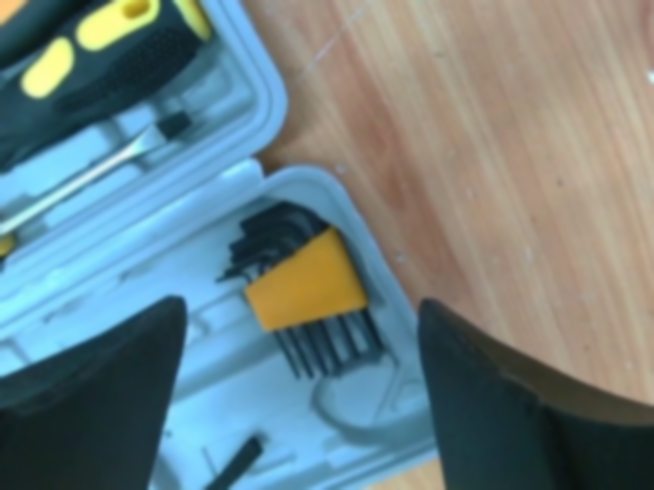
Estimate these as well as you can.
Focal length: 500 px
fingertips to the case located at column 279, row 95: 6 cm.
